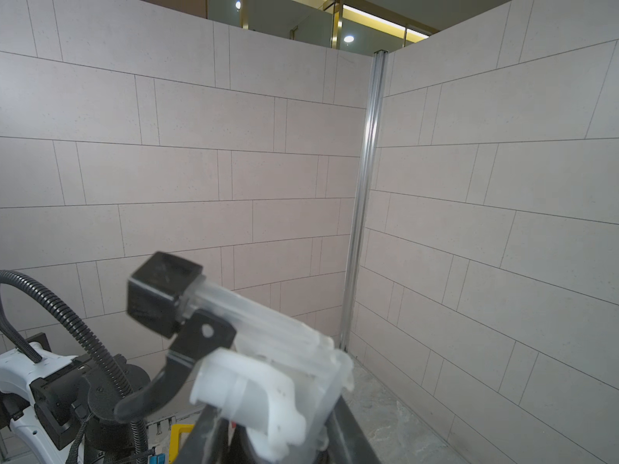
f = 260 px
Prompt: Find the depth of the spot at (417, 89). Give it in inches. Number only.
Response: 28.9

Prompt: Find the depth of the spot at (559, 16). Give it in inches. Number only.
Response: 20.6

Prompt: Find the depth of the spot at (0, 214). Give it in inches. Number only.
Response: 17.0

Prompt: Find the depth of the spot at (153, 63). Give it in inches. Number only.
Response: 20.8

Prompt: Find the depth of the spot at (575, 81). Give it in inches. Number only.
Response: 20.0

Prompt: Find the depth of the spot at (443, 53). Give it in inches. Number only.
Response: 26.7

